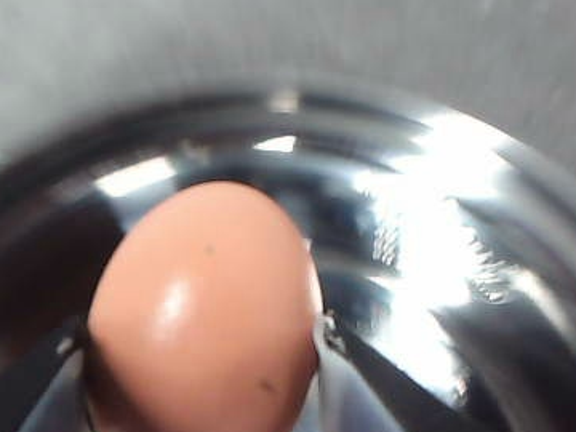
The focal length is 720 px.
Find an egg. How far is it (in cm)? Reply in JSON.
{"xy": [205, 332], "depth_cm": 11.3}
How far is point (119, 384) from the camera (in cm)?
11.7
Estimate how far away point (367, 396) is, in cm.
10.1
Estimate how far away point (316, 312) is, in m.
0.129
